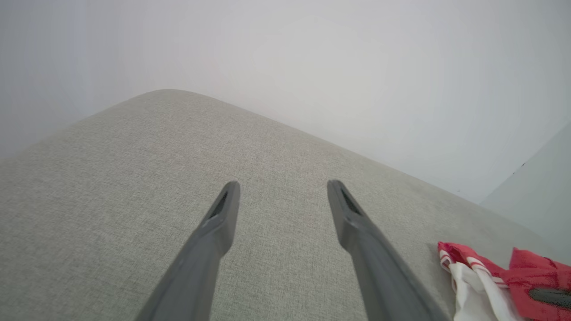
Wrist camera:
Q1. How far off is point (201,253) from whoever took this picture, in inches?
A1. About 2.5 in.

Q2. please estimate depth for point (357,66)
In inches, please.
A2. Looks like 21.8 in.

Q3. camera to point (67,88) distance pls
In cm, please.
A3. I'd say 61.5 cm.

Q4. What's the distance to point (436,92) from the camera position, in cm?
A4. It's about 56.8 cm away.

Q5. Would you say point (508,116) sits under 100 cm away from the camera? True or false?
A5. True

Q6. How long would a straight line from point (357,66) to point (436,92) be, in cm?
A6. Around 22.5 cm, point to point.

